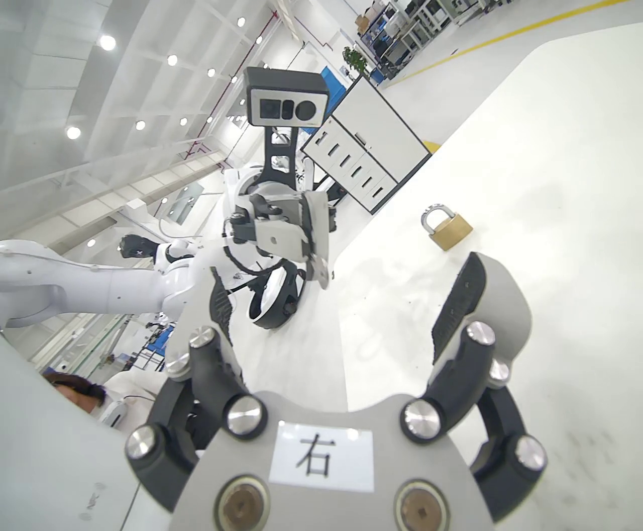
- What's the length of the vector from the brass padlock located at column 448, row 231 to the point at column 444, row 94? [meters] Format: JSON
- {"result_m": 3.26}
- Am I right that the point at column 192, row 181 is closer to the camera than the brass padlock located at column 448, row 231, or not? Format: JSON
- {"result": false}
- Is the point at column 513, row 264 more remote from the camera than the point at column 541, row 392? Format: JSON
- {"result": true}
